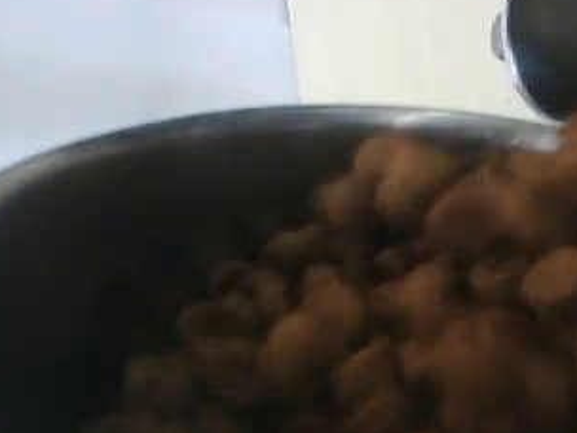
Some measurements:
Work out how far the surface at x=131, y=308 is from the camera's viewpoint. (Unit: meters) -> 0.135 meters
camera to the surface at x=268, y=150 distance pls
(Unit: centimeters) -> 14.1 centimeters
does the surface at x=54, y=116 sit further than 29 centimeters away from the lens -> Yep
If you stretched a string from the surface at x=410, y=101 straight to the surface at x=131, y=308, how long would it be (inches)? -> 16.0 inches
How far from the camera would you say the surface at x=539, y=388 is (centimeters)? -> 10.0 centimeters
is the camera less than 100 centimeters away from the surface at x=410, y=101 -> Yep
